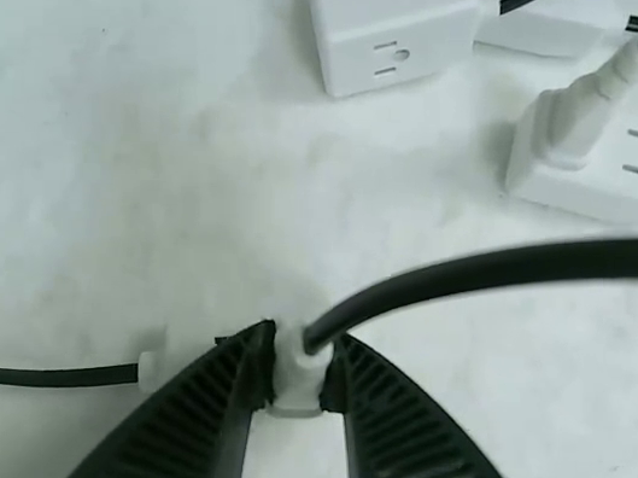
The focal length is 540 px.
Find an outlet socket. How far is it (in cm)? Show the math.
Location: (392, 35)
Opposite edges: (316, 42), (472, 42)
Apparent size = 472 - 316 = 156 px
Actual size ~ 5.0 cm
Distance = focal length * actual size / apparent size = 540 * 5.0 / 156 = 17.3 cm
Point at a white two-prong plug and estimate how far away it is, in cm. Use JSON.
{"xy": [296, 394], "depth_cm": 13.0}
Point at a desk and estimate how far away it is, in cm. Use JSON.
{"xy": [74, 168], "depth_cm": 17.6}
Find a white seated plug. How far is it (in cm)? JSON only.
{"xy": [567, 115], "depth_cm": 15.0}
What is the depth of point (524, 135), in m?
0.170
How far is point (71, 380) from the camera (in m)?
0.157
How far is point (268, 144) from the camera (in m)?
0.181
